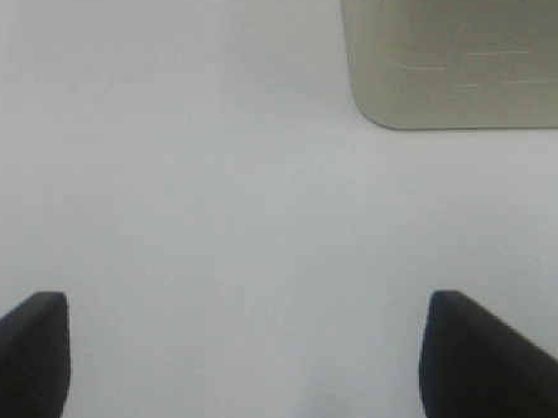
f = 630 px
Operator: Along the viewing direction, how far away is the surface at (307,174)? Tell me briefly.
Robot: The surface at (307,174) sits 390 mm from the camera.
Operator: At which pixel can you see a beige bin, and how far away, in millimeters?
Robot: (484,4), 312 mm
